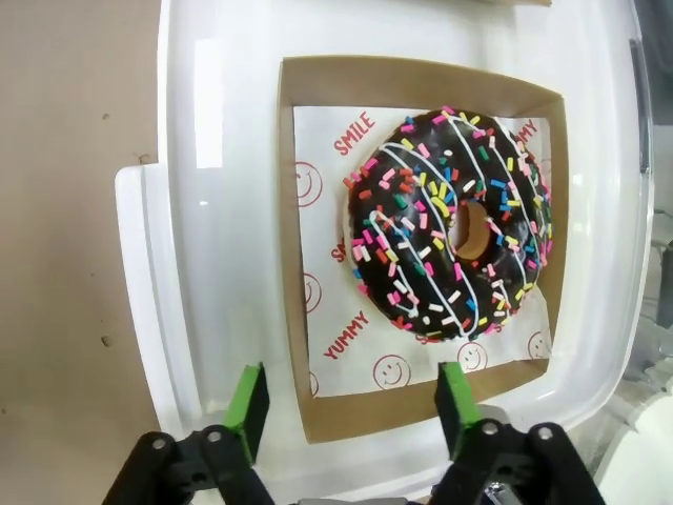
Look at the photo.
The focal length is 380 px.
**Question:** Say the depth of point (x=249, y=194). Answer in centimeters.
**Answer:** 14.1 centimeters.

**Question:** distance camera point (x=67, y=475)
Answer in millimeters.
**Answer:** 145 millimeters.

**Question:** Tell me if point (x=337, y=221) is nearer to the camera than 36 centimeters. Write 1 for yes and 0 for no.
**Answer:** 1

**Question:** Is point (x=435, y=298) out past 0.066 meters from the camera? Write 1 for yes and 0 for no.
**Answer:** 1

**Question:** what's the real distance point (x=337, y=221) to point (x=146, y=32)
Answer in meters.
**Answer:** 0.114 meters.

